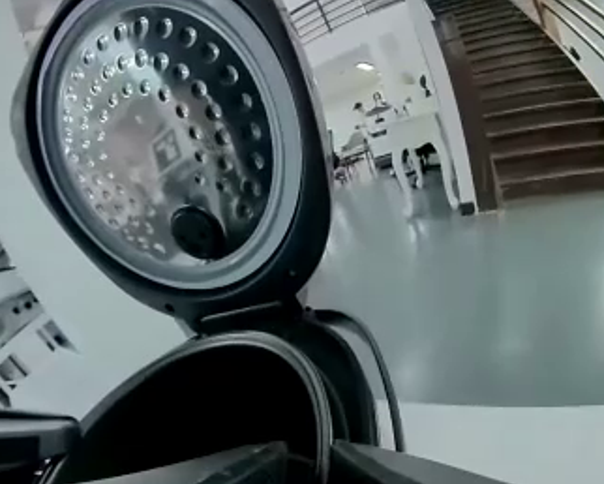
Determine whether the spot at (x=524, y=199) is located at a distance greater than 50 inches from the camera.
Yes
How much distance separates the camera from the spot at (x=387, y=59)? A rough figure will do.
4.37 metres
